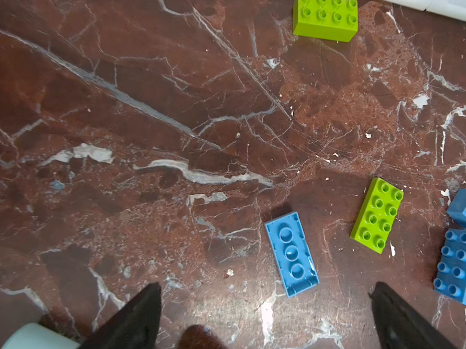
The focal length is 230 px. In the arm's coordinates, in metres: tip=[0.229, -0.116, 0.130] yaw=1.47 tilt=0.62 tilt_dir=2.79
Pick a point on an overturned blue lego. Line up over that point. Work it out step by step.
Overturned blue lego: pixel (292, 253)
Spot straight below the gripper: (240, 243)
Gap right in the image ≈ 0.047 m
Gap up in the image ≈ -0.009 m
Image right, in the arm's axes = (cos(yaw), sin(yaw)) = (cos(1.47), sin(1.47)) = (0.101, 0.995)
Image up, in the arm's axes = (-sin(yaw), cos(yaw)) = (-0.995, 0.101)
Move = gap right · image right + gap up · image up = 0.047 · (0.101, 0.995) + (-0.009) · (-0.995, 0.101) = (0.014, 0.046) m
New position = tip + move = (0.229, -0.116) + (0.014, 0.046) = (0.243, -0.070) m
Length of the move = √(0.014² + 0.046²) = 0.048 m
Lined up already (within 0.02 m)? 0.048 ≥ 0.02, so no
